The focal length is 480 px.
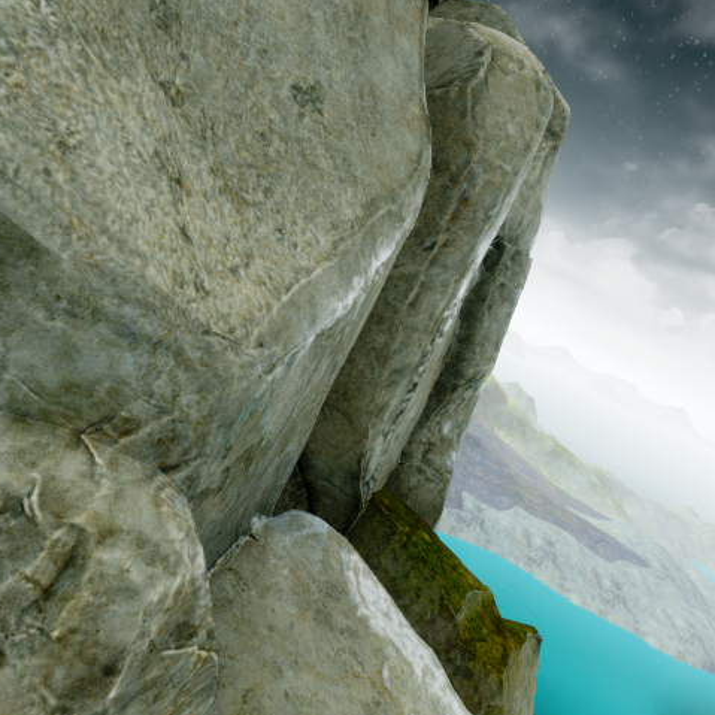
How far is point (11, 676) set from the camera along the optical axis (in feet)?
4.26

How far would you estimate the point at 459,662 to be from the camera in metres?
6.15

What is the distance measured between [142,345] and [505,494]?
5647cm

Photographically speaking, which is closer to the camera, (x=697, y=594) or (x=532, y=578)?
(x=532, y=578)

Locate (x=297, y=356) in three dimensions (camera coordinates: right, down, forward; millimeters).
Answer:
(-302, -9, 2418)

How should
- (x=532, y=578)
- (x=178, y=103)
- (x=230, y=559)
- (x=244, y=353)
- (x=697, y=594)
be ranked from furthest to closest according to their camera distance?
(x=697, y=594) > (x=532, y=578) > (x=230, y=559) > (x=178, y=103) > (x=244, y=353)

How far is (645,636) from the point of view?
44342mm

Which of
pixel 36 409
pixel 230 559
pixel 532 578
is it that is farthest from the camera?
pixel 532 578

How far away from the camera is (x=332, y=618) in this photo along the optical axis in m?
3.19

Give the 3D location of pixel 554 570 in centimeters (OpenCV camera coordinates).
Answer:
(1912, 2069, 4642)

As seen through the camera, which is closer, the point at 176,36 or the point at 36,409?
the point at 36,409

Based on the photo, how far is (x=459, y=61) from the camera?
214 inches

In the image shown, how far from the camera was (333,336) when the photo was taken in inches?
120

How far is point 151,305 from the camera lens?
5.51ft

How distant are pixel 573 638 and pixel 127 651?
164 feet

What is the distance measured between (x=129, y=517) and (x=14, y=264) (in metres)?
0.85

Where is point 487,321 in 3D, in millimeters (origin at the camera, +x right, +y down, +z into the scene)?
(2224, -618, 8173)

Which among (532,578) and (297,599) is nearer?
(297,599)

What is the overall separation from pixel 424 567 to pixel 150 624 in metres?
5.73

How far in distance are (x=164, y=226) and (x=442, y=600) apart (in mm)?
6068

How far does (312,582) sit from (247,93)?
3.14 meters

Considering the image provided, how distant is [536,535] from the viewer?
48909 mm

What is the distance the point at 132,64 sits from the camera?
1.92 m
